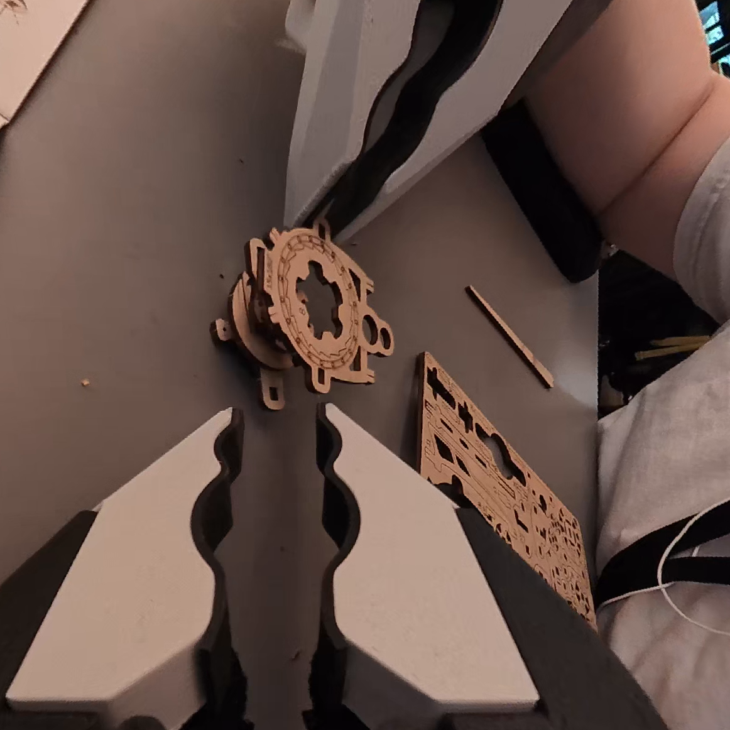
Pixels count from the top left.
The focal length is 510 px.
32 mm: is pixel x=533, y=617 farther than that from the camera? yes
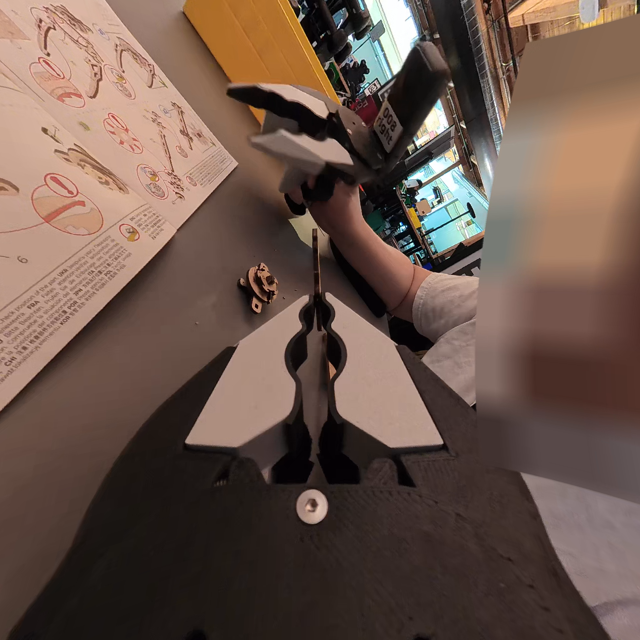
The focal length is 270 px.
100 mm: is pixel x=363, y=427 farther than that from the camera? no
